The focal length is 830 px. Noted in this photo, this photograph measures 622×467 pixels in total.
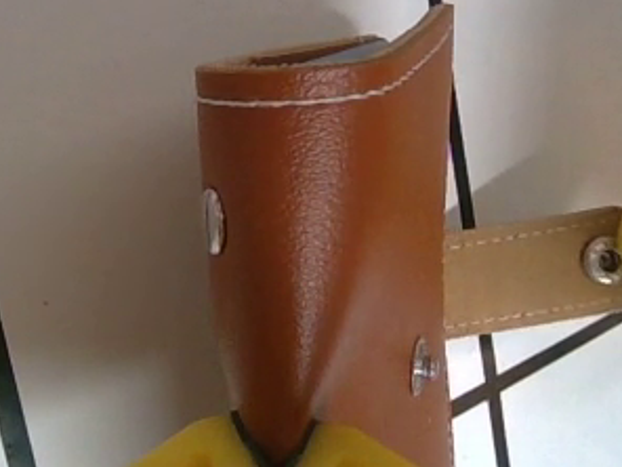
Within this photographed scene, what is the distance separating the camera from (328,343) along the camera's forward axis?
0.088m

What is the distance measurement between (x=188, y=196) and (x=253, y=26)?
0.105 ft

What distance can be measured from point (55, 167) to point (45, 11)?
0.023m

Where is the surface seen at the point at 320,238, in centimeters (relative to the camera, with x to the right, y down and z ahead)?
(0.1, 0.0, 8.3)

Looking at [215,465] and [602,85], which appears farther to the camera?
[602,85]

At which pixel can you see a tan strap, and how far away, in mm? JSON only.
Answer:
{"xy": [522, 270], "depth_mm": 167}

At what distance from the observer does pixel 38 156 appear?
0.401 ft

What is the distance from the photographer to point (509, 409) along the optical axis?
0.191 m

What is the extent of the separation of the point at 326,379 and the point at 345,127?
0.028 metres

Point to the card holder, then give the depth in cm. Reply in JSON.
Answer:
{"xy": [333, 213], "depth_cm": 8.3}

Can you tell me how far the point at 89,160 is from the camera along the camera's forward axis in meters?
0.127

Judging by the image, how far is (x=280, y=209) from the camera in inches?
3.20

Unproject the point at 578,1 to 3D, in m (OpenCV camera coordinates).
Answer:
(0.063, -0.055, 0.195)

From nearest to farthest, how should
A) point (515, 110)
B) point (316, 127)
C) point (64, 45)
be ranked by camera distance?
point (316, 127)
point (64, 45)
point (515, 110)

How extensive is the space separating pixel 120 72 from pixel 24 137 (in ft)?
0.061

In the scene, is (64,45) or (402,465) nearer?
(402,465)

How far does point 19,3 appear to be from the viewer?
4.65 inches

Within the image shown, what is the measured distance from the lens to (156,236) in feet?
0.443

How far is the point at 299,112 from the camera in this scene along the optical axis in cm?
7.8
